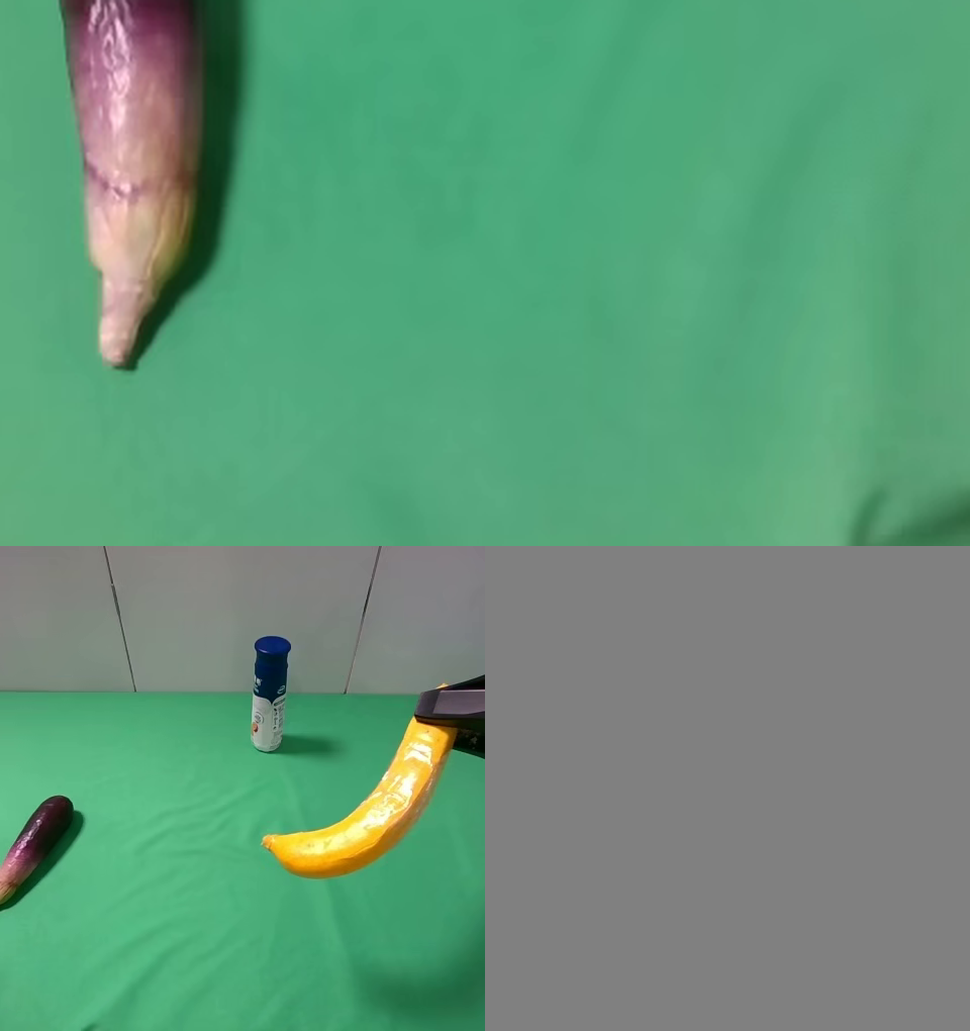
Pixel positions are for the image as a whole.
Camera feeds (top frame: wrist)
tool tip to the purple eggplant at x=128, y=39 = 24 centimeters
